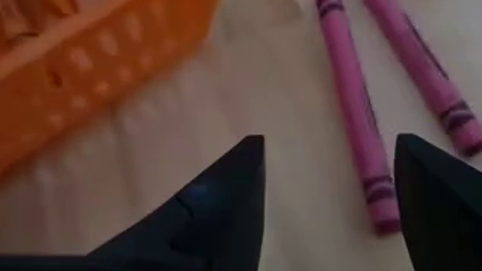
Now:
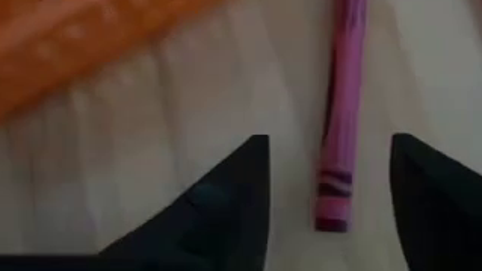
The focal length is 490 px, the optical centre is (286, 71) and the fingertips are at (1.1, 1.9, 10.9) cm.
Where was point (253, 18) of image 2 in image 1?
[201, 84]
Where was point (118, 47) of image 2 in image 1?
[80, 117]
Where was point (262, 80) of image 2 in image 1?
[215, 137]
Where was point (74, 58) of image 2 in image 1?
[35, 125]
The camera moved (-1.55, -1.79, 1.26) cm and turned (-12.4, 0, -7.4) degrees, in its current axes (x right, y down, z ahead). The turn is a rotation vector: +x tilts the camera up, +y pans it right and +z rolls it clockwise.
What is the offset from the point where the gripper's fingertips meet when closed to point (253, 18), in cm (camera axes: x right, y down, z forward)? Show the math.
Match in image 1: (201, 84)
Lens distortion: small
Corrected for the turn = (201, 84) rotated by (12.4, 0, 7.4) degrees = (205, -34)
Shift in y = -34 - 18 = -52 px
Pixels from centre = -34 - 71 = -105 px
Depth = (focal length * move down - pixels from centre * move ahead) / shift = (490 * (-1.79) - (-105) * 1.26) / (-52) = (-877.1 - (-132.3)) / (-52) = -744.8 / (-52) = 14.3 cm
Right of the camera = (x - centre x) * depth / focal length = (253 - 286) * 14.3 / 490 = -1.0 cm
Down from the camera = (y - centre y) * depth / focal length = (18 - 71) * 14.3 / 490 = -1.5 cm
Offset = (right, down, depth) - fingertips = (-1.0, -1.5, 14.3) - (1.1, 1.9, 10.9) = (-2.1, -3.4, 3.4) cm
If I closed now, would that point be between the fingertips? no
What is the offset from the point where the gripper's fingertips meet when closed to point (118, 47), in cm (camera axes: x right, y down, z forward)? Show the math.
Match in image 1: (80, 117)
Lens distortion: small
Corrected for the turn = (80, 117) rotated by (12.4, 0, 7.4) degrees = (81, -16)
Shift in y = -16 - 47 = -63 px
Pixels from centre = -16 - 71 = -87 px
Depth = (focal length * move down - pixels from centre * move ahead) / shift = (490 * (-1.79) - (-87) * 1.26) / (-63) = (-877.1 - (-109.62)) / (-63) = -767.48 / (-63) = 12.2 cm
Right of the camera = (x - centre x) * depth / focal length = (118 - 286) * 12.2 / 490 = -4.2 cm
Down from the camera = (y - centre y) * depth / focal length = (47 - 71) * 12.2 / 490 = -0.6 cm
Offset = (right, down, depth) - fingertips = (-4.2, -0.6, 12.2) - (1.1, 1.9, 10.9) = (-5.3, -2.5, 1.3) cm
If I closed now, would that point be between the fingertips? no
